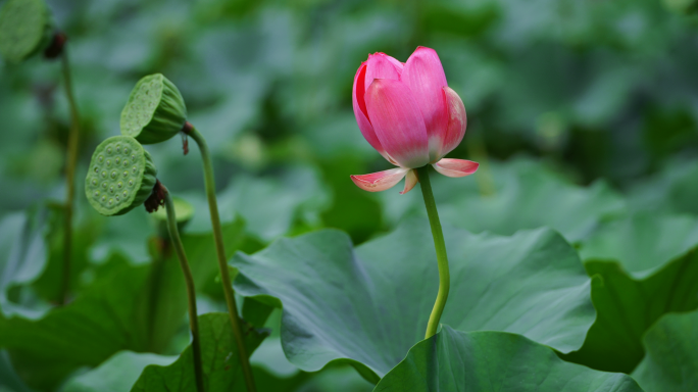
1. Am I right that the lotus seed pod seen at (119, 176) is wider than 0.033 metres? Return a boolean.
True
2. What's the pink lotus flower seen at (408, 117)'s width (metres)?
The width across the pink lotus flower seen at (408, 117) works out to 0.116 metres.
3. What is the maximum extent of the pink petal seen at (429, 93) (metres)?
At its longest, the pink petal seen at (429, 93) measures roughly 0.103 metres.
